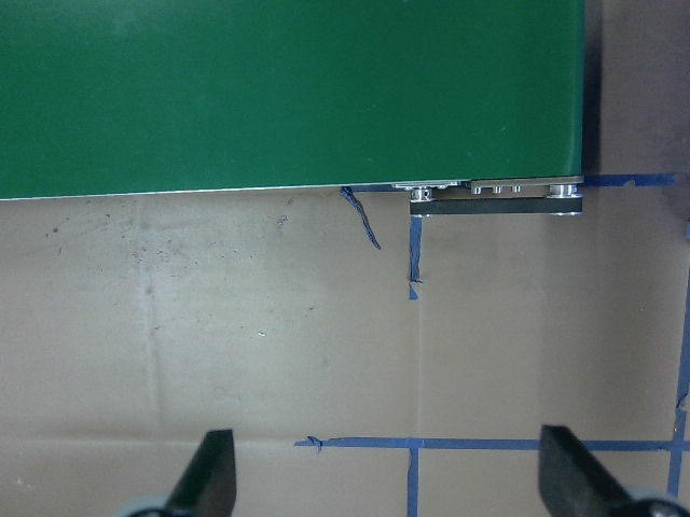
The extra depth of the spot at x=271, y=293 over the spot at x=157, y=58 is 95 millimeters.
Straight-line distance, the spot at x=534, y=256 to the spot at x=271, y=293: 234 millimeters.
When the spot at x=660, y=383 and the spot at x=371, y=97 are compared by distance to the camera, the closer is the spot at x=371, y=97.
Of the spot at x=348, y=109 and the spot at x=266, y=487, the camera is closer to the spot at x=348, y=109.
Going straight from the spot at x=660, y=383 to the spot at x=348, y=109 covers 364 millimeters.
